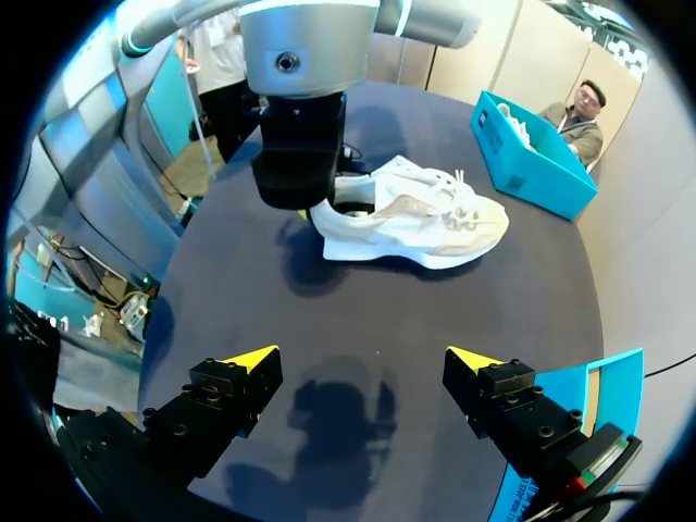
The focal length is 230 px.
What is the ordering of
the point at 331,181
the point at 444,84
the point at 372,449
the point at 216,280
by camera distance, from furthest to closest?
the point at 444,84 > the point at 216,280 > the point at 372,449 > the point at 331,181

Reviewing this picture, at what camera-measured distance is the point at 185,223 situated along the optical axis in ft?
2.696

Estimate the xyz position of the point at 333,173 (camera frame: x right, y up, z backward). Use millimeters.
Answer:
(-26, 80, -182)

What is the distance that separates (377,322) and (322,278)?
0.336 ft

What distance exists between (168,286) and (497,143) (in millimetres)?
782

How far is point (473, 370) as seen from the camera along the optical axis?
86mm

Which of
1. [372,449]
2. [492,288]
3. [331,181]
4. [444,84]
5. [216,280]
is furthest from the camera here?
[444,84]

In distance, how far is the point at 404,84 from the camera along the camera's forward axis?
148.9 centimetres

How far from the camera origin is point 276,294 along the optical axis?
318mm

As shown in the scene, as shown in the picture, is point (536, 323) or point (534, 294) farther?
point (534, 294)

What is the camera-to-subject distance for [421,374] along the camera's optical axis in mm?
282

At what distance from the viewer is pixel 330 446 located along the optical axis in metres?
0.231

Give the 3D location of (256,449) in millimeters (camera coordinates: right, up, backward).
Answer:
(-148, -251, -214)

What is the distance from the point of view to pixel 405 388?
0.895 ft

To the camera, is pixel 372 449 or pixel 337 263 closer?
pixel 372 449

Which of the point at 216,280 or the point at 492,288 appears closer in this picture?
the point at 216,280

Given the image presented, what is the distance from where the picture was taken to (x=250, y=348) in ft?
0.917

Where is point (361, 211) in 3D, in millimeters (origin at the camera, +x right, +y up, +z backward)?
(-3, 83, -332)

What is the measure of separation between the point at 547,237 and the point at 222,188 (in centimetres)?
74.7

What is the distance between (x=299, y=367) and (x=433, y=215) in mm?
263

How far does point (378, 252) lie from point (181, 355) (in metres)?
0.355

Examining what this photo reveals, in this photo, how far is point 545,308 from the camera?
13.15 inches

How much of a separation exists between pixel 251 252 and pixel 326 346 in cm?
19.4
